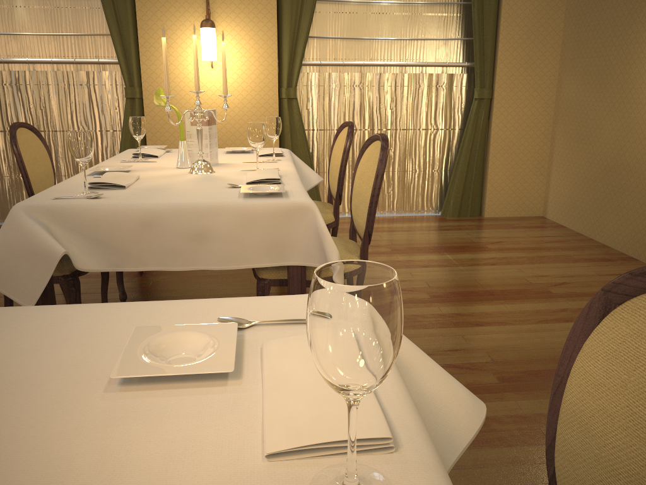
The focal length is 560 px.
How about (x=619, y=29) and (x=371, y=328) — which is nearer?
(x=371, y=328)

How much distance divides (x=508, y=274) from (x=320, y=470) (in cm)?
318

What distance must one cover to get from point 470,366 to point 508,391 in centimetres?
23

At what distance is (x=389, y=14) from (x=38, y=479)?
4.79 meters

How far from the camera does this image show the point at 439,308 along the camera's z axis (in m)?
2.99

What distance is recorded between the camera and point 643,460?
0.65 m

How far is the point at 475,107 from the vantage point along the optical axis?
4840 mm

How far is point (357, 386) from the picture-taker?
49cm

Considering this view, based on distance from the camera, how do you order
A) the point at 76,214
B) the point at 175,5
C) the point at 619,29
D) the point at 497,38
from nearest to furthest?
the point at 76,214 < the point at 619,29 < the point at 175,5 < the point at 497,38

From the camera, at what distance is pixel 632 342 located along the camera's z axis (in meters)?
0.70

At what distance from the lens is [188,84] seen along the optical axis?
4495 millimetres

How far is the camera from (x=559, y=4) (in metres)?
4.66

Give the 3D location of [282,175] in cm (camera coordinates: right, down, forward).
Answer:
(-18, -30, 250)

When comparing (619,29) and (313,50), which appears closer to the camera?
(619,29)

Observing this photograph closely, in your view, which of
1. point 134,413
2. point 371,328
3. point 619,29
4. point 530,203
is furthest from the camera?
point 530,203

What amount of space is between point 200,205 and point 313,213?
1.30 ft

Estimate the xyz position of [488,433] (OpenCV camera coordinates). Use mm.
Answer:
(567, 653, 1914)

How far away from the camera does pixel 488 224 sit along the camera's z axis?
4.82m

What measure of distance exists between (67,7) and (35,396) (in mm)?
4583

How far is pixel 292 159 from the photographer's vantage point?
317 centimetres

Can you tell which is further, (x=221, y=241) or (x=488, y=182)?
(x=488, y=182)

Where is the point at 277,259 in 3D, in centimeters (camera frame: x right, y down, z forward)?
(-16, 6, 203)

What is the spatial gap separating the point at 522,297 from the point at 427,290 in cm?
53
